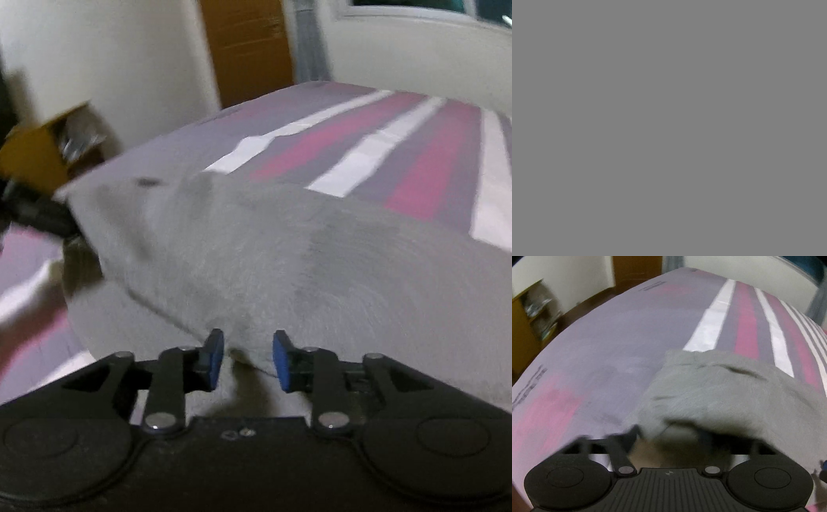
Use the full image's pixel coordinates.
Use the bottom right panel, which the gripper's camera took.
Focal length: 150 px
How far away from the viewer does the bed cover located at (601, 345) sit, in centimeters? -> Looks like 27.2 centimeters.
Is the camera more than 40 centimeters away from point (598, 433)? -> No.
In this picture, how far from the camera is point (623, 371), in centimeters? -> Its depth is about 23.6 centimeters.
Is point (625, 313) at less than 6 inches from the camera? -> No.
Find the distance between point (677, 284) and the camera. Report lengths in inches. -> The depth is 20.3 inches.
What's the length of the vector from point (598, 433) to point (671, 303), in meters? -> Roughly 0.405 meters in a straight line.
